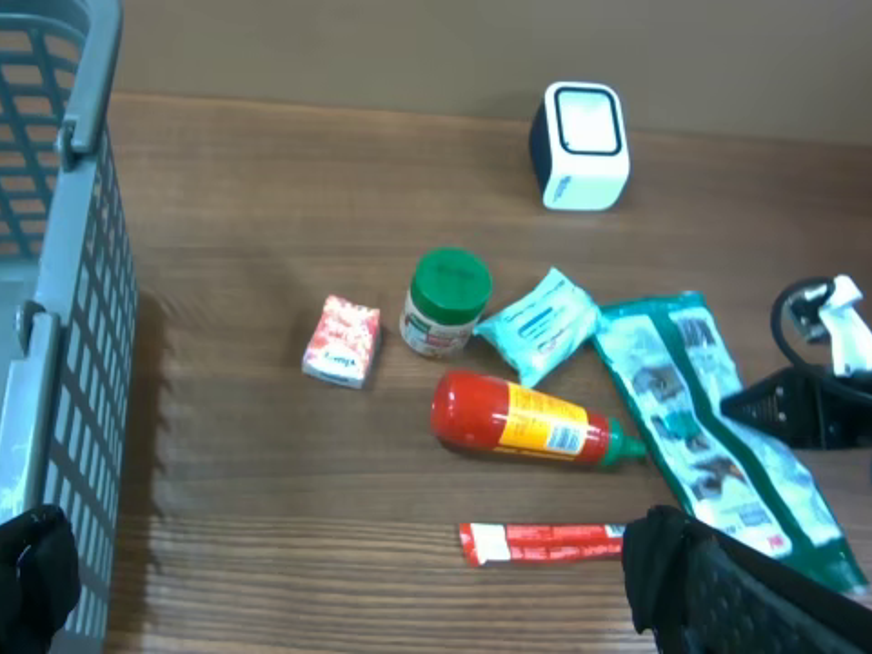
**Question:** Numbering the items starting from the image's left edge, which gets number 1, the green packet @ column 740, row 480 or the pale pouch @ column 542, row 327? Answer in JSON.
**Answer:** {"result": "the pale pouch"}

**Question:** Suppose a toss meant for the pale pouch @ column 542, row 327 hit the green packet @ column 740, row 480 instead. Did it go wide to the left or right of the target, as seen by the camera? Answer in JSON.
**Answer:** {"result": "right"}

